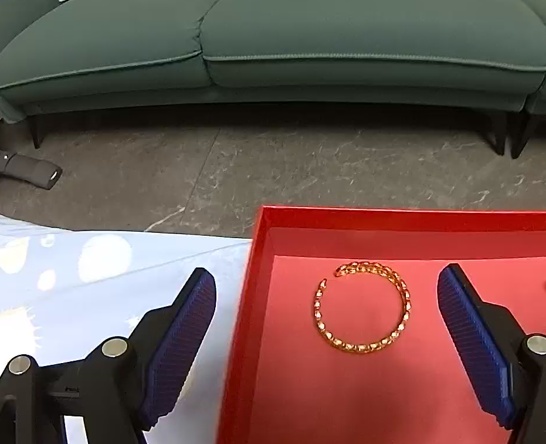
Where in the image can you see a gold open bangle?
(363, 307)

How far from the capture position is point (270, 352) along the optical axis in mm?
196

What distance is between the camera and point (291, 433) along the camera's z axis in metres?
0.17

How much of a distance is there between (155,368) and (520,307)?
0.21 metres

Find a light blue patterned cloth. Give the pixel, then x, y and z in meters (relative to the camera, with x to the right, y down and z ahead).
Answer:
[33,291], at (-0.185, 0.057, 0.232)

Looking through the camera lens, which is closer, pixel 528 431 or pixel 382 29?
pixel 528 431

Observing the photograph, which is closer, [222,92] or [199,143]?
[222,92]

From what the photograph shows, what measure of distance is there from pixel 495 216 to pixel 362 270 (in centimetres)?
8.7

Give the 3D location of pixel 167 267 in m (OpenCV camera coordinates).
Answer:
(-0.072, 0.032, 0.240)

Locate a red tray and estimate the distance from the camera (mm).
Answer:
[432, 223], 190 mm

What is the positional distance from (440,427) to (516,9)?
2.528 ft

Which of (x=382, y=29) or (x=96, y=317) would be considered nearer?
(x=96, y=317)

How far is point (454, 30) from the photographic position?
0.52m

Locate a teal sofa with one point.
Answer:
[326,33]

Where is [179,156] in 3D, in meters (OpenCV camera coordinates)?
(-0.247, -0.166, 0.922)

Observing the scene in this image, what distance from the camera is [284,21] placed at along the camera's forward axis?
58.5 cm

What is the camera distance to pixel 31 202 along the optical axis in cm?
88.7

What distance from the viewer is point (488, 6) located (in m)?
0.53

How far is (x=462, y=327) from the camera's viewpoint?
9.0cm

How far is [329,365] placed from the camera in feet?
0.61

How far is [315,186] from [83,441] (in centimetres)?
70.1
